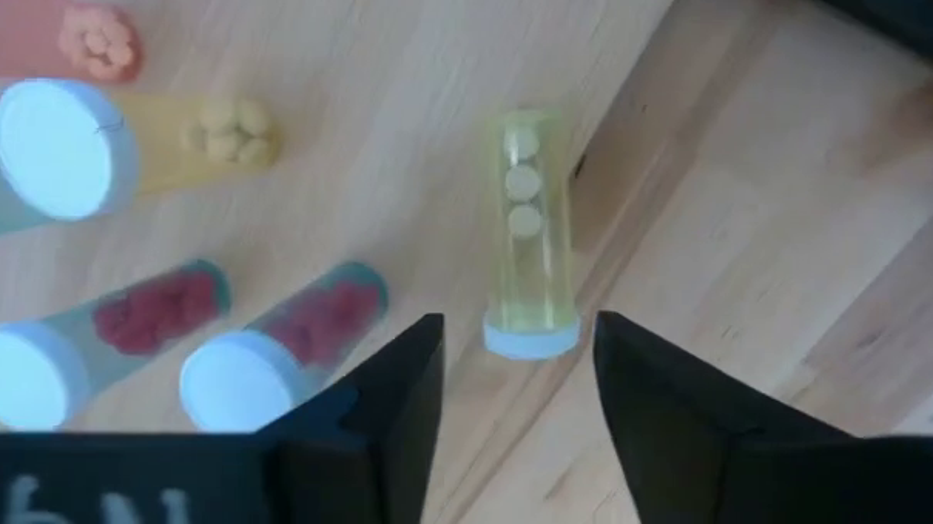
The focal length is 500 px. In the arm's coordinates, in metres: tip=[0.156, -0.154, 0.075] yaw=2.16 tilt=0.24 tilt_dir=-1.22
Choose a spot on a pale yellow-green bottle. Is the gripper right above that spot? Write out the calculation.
Pale yellow-green bottle: pixel (529, 231)
Going straight down, the gripper lands at: (539, 276)
Error right in the picture ≈ -0.004 m
Error up in the picture ≈ 0.012 m
Picture right, in the arm's axes = (cos(yaw), sin(yaw)) = (cos(2.16), sin(2.16)) = (-0.556, 0.831)
Picture up, in the arm's axes = (-sin(yaw), cos(yaw)) = (-0.831, -0.556)
Move = error right * picture right + error up * picture up = -0.004 * (-0.556, 0.831) + 0.012 * (-0.831, -0.556) = (-0.008, -0.010) m
New position = tip + move = (0.156, -0.154) + (-0.008, -0.010) = (0.148, -0.164) m
Length of the move = sqrt((-0.008)^2 + (-0.010)^2) = 0.013 m
Lined up (within 0.02 m)? 0.013 < 0.02, so yes
